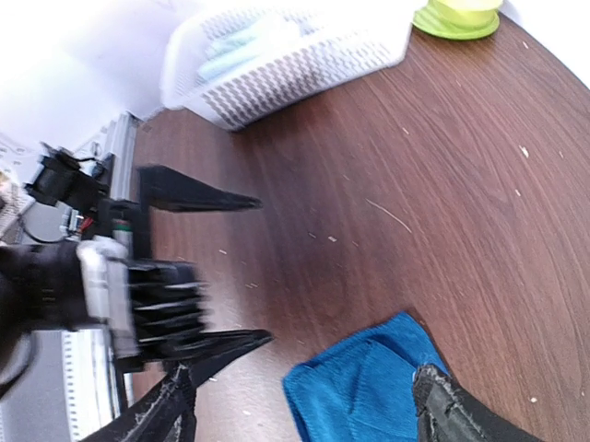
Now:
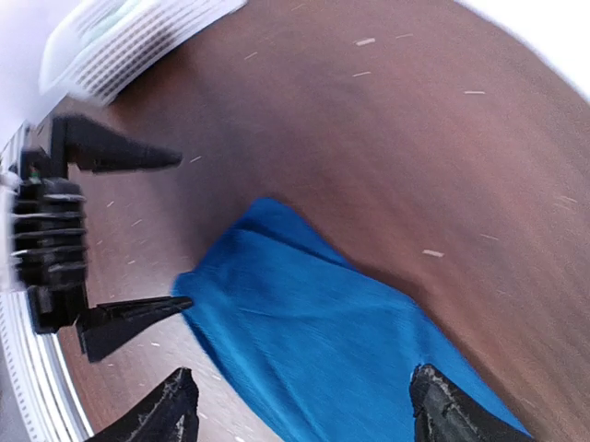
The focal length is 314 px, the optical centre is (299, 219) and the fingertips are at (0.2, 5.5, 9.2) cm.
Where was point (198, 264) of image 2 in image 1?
[317, 359]
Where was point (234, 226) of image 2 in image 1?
[365, 334]
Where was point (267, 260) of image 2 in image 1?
[391, 377]
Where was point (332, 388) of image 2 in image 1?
out of view
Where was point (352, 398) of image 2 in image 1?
out of view
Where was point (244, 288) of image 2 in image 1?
[365, 403]
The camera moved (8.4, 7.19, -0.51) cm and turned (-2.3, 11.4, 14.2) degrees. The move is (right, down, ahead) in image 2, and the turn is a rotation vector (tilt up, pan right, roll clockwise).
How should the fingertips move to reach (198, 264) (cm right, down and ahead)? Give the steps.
Same point in image 1: (317, 359)
Lens distortion: too large to triangulate
Depth ≈ 27.2 cm
Right of the camera ≈ -9.1 cm
Down from the camera ≈ 4.1 cm
From the fingertips = (right, down, depth) - fingertips = (-9.1, 4.1, 27.2) - (0.2, 5.5, 9.2) = (-9.3, -1.4, 18.0) cm
Would the fingertips close on that exact spot? no
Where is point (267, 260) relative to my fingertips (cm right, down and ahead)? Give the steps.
Same point in image 1: (391, 377)
Lens distortion: too large to triangulate
Depth ≈ 25.7 cm
Right of the camera = (x - centre x) × depth / focal length = (267 - 299) × 25.7 / 314 = -2.6 cm
Down from the camera = (y - centre y) × depth / focal length = (260 - 219) × 25.7 / 314 = 3.4 cm
From the fingertips = (right, down, depth) - fingertips = (-2.6, 3.4, 25.7) - (0.2, 5.5, 9.2) = (-2.8, -2.1, 16.5) cm
Would the fingertips close on that exact spot? no
